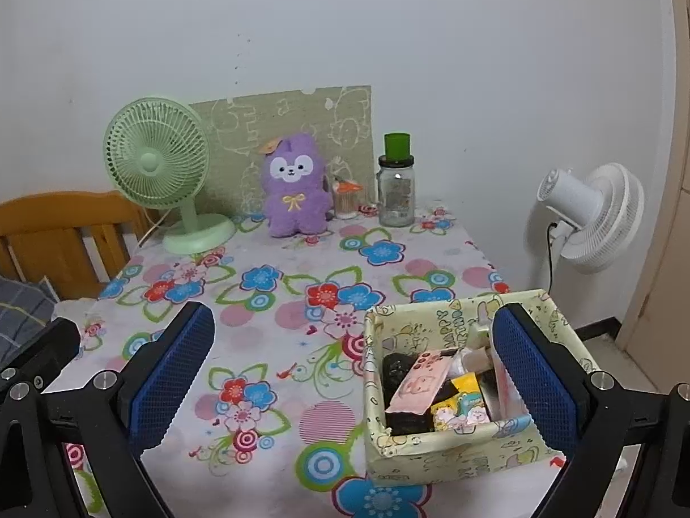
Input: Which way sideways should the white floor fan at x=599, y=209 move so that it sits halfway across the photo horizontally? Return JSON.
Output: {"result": "left"}
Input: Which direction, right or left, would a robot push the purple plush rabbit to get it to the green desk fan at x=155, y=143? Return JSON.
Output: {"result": "left"}
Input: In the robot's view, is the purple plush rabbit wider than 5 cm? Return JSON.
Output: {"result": true}
